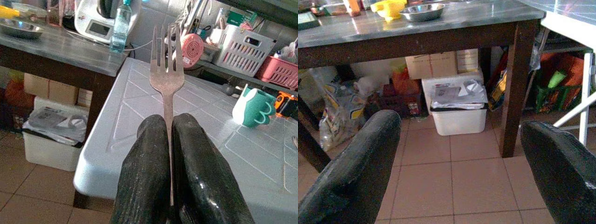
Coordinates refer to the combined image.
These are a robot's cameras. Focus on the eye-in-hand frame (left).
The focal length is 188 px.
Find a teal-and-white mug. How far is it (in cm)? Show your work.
Position in the image: (253, 107)
Opposite edges: (246, 126), (263, 91)
Apparent size = sqrt((263 - 246)**2 + (126 - 91)**2) = 39 px
True size ~ 10.0 cm
Depth = focal length * true size / apparent size = 188 * 10.0 / 39 = 48.2 cm
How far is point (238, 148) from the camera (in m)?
0.372
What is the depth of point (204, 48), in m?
0.931
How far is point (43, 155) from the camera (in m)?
1.036
